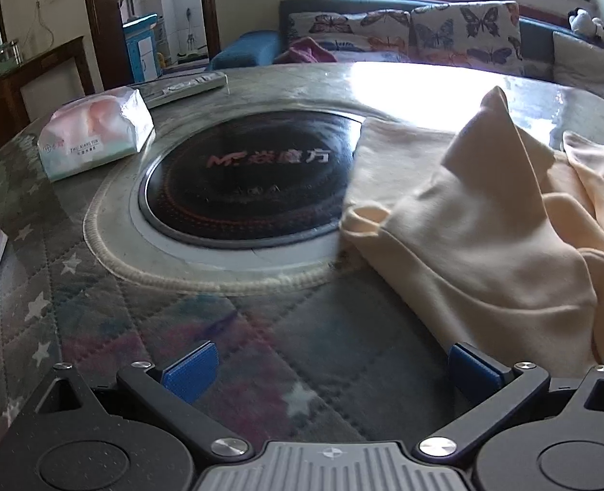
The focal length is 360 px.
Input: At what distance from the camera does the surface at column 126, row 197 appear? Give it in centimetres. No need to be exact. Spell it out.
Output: Twenty-eight centimetres.
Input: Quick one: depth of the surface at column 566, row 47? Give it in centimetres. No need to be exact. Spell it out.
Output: One hundred thirty-seven centimetres.
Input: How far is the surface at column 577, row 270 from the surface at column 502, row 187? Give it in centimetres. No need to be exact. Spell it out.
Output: Eight centimetres.
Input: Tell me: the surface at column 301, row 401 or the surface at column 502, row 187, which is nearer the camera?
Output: The surface at column 301, row 401.
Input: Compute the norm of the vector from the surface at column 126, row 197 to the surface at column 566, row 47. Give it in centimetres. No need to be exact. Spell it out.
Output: Two hundred twenty-three centimetres.
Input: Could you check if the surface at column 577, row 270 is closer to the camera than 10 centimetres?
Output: No.
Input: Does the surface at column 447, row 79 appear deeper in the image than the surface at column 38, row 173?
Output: Yes.
